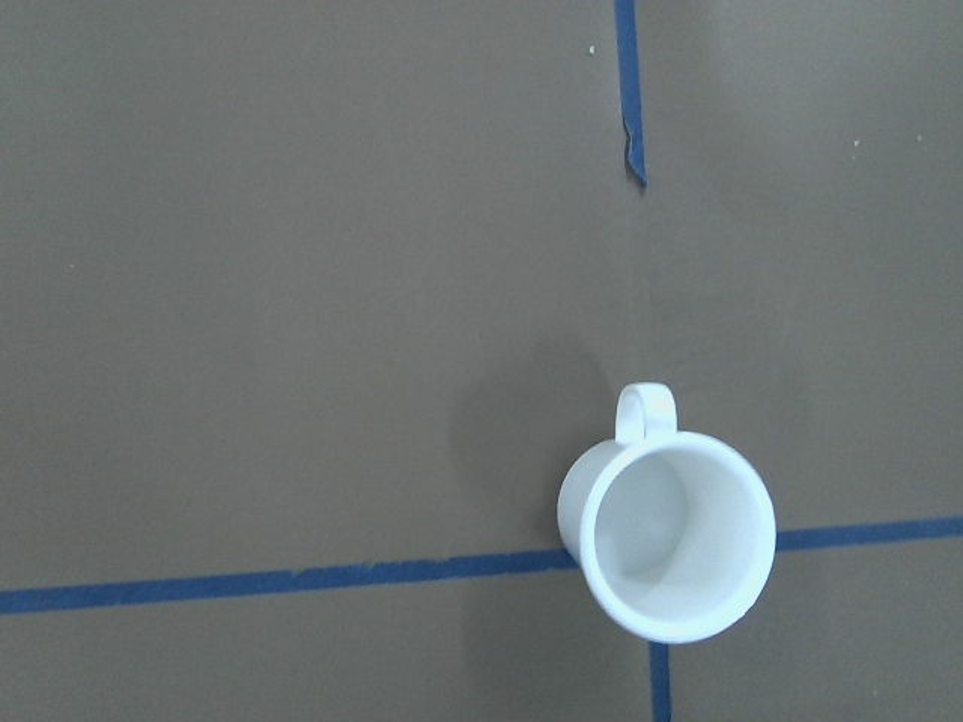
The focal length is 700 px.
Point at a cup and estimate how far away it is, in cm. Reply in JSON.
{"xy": [667, 519], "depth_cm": 31.3}
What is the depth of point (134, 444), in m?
0.301
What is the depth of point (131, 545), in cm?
29.9
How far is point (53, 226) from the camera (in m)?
0.303
